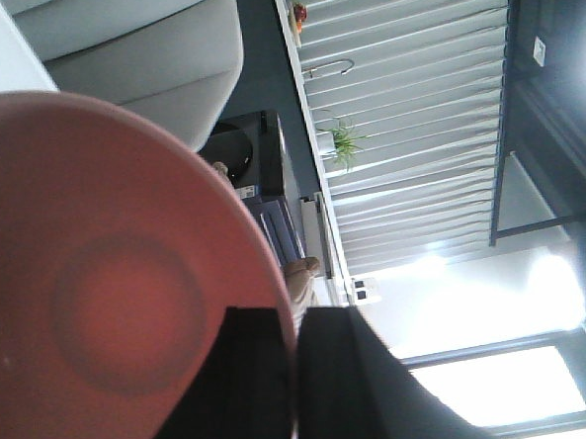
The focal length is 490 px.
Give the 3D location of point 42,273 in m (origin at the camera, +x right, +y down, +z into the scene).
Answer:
(-0.092, 0.020, 0.179)

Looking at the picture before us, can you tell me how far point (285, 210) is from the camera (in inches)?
74.92

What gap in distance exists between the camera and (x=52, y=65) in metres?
1.00

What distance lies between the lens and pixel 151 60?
101.0 cm

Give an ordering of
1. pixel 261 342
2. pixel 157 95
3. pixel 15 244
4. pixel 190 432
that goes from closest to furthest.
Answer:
pixel 190 432 → pixel 261 342 → pixel 15 244 → pixel 157 95

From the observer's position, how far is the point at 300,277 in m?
1.70

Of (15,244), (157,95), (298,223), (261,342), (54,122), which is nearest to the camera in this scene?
(261,342)

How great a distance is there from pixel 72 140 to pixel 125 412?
3.98 inches

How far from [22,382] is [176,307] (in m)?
0.06

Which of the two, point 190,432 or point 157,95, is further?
point 157,95

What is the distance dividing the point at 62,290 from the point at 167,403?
5.8 cm

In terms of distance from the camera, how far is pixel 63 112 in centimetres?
13.3

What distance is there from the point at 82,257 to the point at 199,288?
0.05 meters

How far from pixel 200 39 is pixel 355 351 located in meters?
1.02

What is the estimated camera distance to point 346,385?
0.10m

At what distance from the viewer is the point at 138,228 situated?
0.18m

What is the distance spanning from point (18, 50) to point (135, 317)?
41.9 cm

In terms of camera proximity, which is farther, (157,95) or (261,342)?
(157,95)

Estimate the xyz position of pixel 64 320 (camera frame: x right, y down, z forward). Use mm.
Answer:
(-86, 38, 182)

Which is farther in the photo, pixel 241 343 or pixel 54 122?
pixel 54 122

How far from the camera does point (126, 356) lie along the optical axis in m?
0.19

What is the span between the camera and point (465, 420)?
0.277ft

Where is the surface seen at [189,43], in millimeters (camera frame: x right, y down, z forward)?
(-217, -369, 1013)
